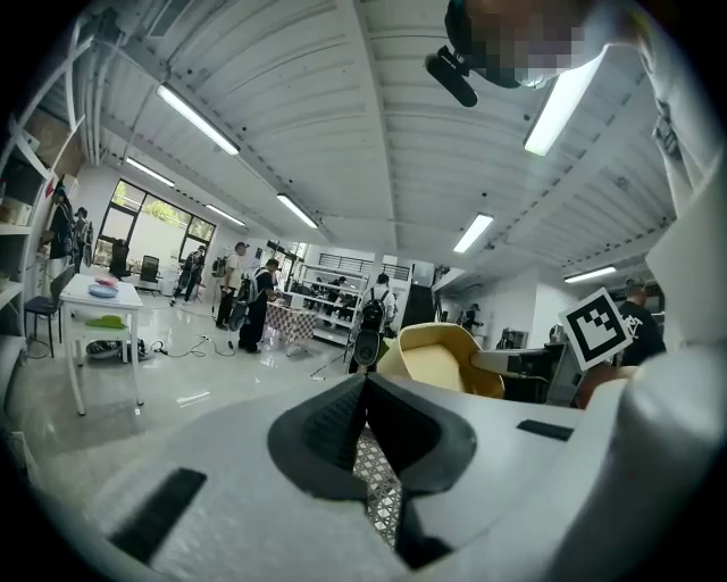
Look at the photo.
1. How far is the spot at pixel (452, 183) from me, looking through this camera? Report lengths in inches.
It's about 73.7 inches away.
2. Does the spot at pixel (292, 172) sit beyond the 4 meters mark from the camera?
No.
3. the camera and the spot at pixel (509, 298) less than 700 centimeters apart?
Yes.
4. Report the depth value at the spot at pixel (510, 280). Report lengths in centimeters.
The camera is 374.4 centimeters from the spot at pixel (510, 280).
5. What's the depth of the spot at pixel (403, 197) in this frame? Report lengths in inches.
96.6 inches.
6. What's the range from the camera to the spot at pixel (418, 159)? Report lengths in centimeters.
It's 166.9 centimeters away.
